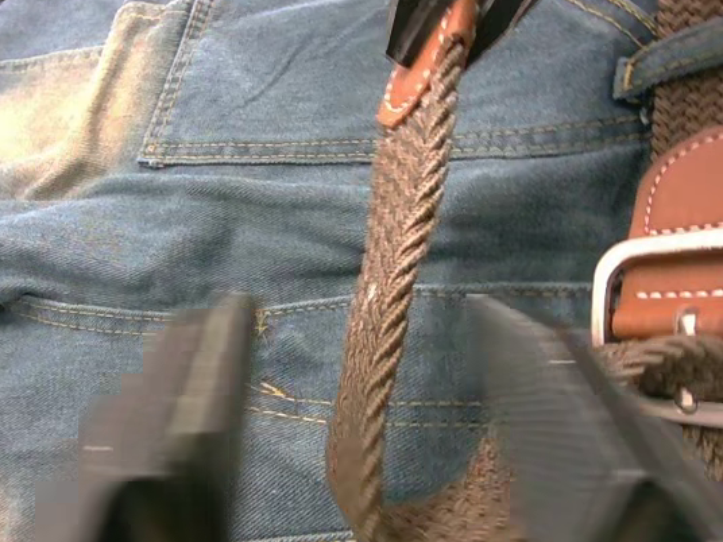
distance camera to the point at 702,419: 11.6 cm.
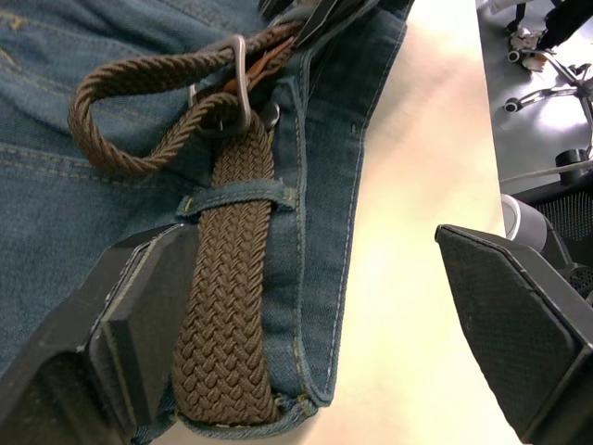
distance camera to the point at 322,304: 15.5 cm.
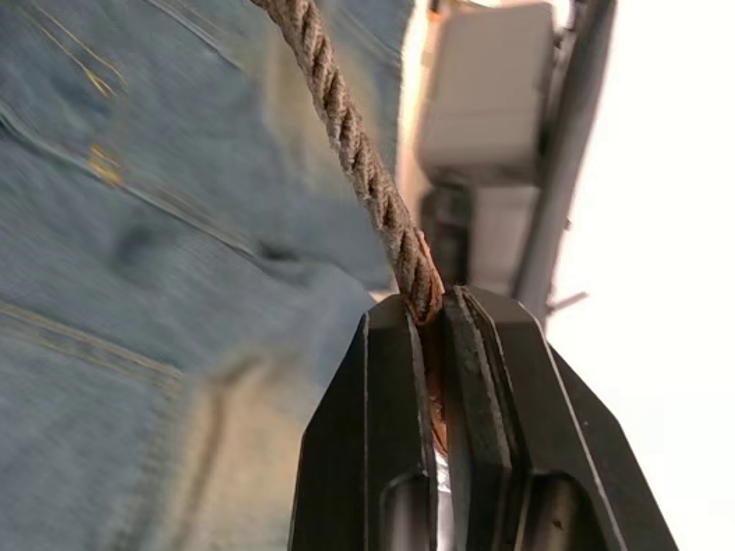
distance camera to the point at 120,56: 22.1 cm.
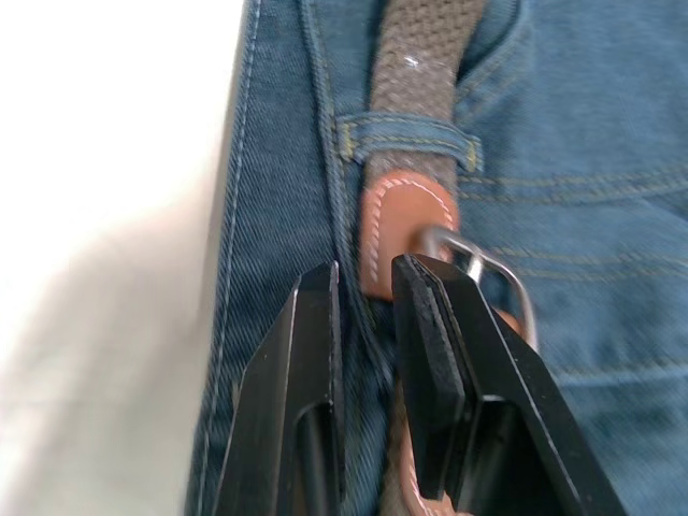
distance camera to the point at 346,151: 12.0 cm.
